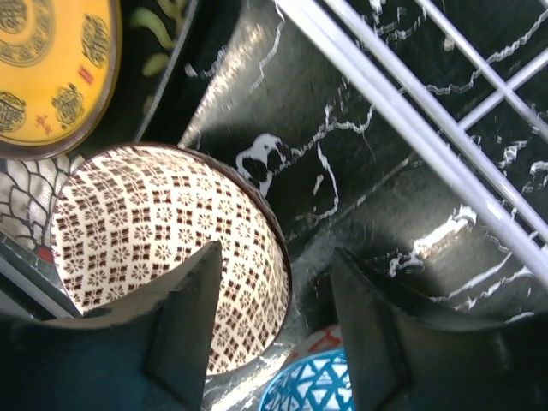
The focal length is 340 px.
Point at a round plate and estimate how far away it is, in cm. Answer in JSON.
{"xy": [60, 44], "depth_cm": 16.9}
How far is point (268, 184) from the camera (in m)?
0.189
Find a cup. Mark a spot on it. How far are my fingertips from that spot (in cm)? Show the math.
Where the fingertips would meet: at (273, 252), depth ≈ 14.9 cm
Cup: at (116, 201), depth ≈ 16.3 cm
Forward = object depth - fingertip depth = 16.3 - 14.9 = 1.4 cm
Right of the fingertips ≈ -7.7 cm
Down from the fingertips ≈ -2.3 cm
Distance = √(forward² + right² + down²) = √(1.4² + (-7.7)² + (-2.3)²) = 8.2 cm
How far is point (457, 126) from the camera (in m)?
0.159
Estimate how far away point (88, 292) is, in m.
0.165
